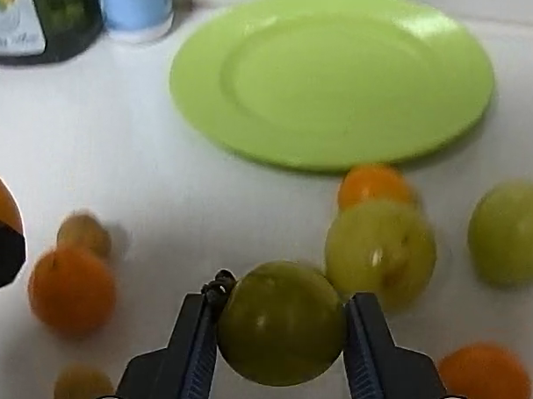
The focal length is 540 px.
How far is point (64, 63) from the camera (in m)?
0.432
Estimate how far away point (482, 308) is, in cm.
23.5
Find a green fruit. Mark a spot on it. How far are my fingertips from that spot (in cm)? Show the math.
Where the fingertips would meet: at (283, 311), depth ≈ 12.9 cm
Green fruit: at (283, 321), depth ≈ 10.9 cm
Ahead = object depth − fingertip depth = 10.9 − 12.9 = -2.0 cm
Right of the fingertips ≈ 0.0 cm
Down from the fingertips ≈ -0.3 cm
Total distance = √(ahead² + right² + down²) = √((-2.0)² + 0.0² + (-0.3)²) = 2.0 cm
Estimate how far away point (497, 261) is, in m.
0.229
